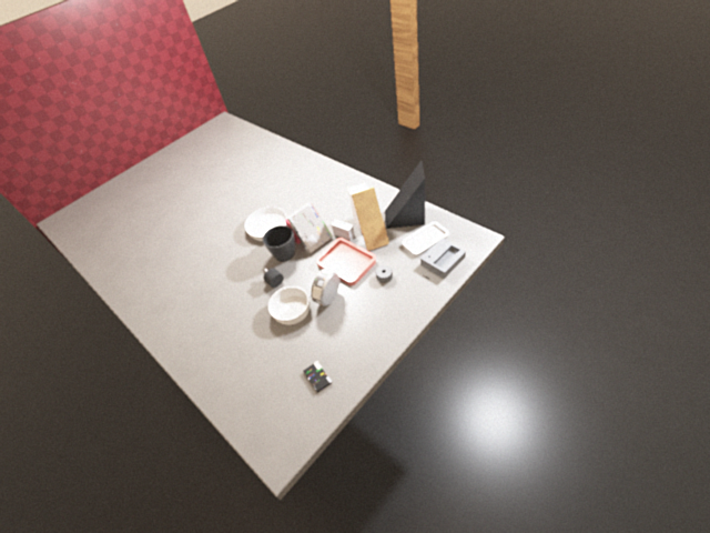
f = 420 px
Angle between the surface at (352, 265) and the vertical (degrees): 90°
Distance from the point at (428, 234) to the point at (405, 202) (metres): 0.11 m
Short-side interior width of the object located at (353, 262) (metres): 0.09 m
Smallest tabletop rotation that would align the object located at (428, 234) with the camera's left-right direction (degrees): 34°
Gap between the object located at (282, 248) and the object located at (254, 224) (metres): 0.03 m
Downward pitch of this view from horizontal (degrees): 49°
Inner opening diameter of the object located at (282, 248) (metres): 0.08 m
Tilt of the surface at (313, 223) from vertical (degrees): 33°
